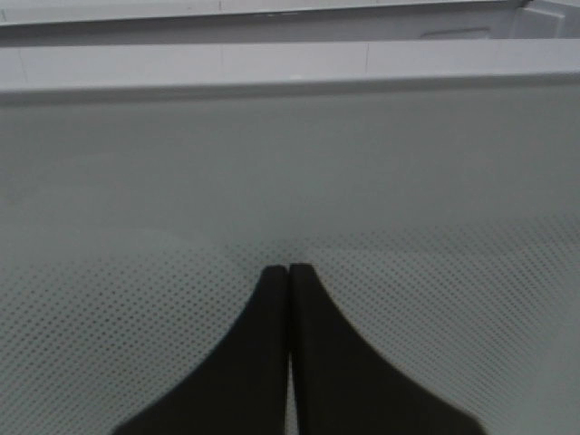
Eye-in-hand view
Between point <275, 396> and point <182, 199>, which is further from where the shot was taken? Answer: Point <182, 199>
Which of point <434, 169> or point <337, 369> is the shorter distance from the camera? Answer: Point <337, 369>
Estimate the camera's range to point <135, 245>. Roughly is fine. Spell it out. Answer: Twelve centimetres
